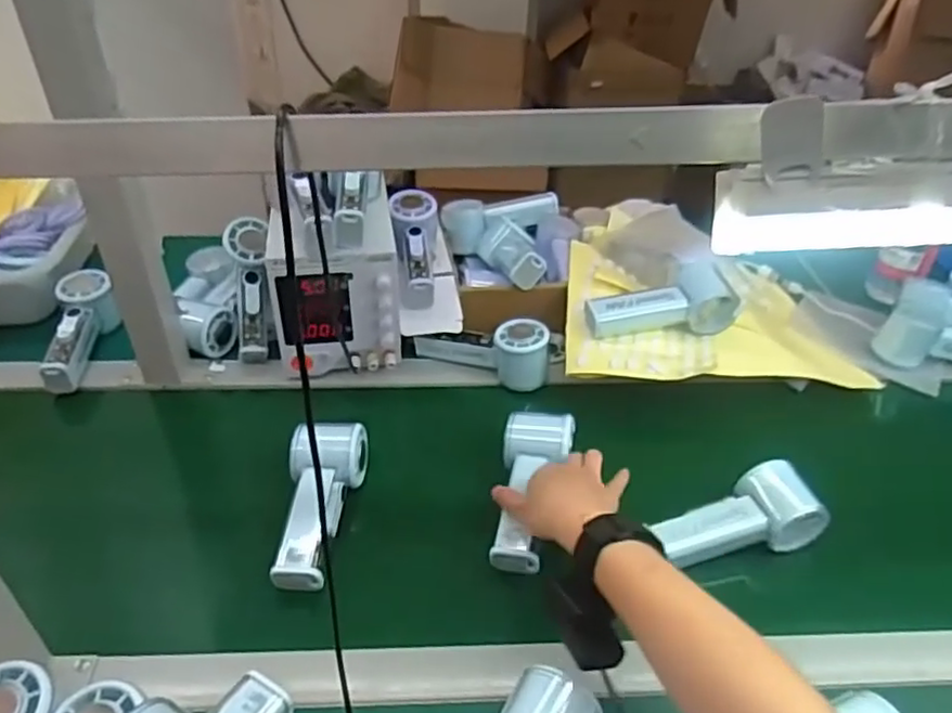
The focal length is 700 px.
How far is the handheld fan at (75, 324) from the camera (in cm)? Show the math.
Opposite edges: (94, 268), (69, 393)
True size ≈ 14.1 cm
Size in pixels = √((94 − 69)² + (393 − 268)²) = 127 px
Depth = focal length × true size ÷ size in pixels = 700 × 14.1 ÷ 127 = 77.7 cm
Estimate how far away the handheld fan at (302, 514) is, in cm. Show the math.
Opposite edges: (334, 422), (306, 591)
True size ≈ 14.7 cm
Size in pixels = √((334 − 306)² + (591 − 422)²) = 171 px
Depth = focal length × true size ÷ size in pixels = 700 × 14.7 ÷ 171 = 60.2 cm
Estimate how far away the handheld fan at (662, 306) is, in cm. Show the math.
Opposite edges: (595, 337), (730, 285)
True size ≈ 15.4 cm
Size in pixels = √((730 − 595)² + (337 − 285)²) = 145 px
Depth = focal length × true size ÷ size in pixels = 700 × 15.4 ÷ 145 = 74.3 cm
